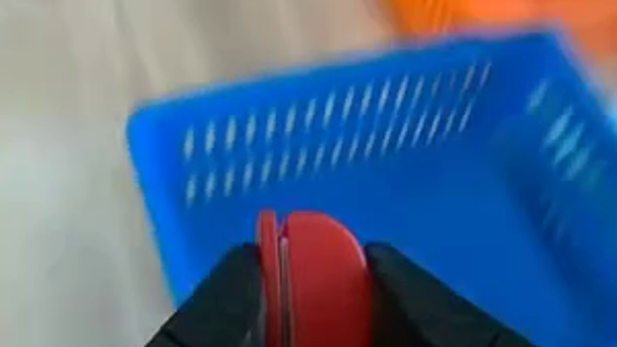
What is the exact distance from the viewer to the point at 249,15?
29.3 centimetres

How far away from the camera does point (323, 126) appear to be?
0.233 metres

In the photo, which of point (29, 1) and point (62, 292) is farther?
point (29, 1)

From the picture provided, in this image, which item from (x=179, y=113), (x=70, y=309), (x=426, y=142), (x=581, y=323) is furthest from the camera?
(x=426, y=142)

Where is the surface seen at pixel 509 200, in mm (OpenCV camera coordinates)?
(76, 10, 263)

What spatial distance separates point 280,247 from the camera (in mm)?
95

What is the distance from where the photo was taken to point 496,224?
258 millimetres

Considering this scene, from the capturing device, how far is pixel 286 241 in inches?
3.70

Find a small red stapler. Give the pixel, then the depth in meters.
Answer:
(309, 339), 0.088 meters

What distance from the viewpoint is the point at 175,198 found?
0.739ft

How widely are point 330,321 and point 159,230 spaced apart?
0.322 feet

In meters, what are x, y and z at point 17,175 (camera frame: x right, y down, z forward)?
(-0.108, 0.001, 0.238)

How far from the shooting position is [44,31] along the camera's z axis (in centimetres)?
27.1

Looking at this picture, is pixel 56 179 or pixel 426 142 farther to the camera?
pixel 426 142

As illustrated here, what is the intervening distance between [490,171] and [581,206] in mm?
41

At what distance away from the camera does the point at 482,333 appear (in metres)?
0.075

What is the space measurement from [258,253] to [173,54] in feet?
0.637

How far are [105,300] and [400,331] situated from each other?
16.5 centimetres

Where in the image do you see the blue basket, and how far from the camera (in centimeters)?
(488, 187), 26.5 centimeters
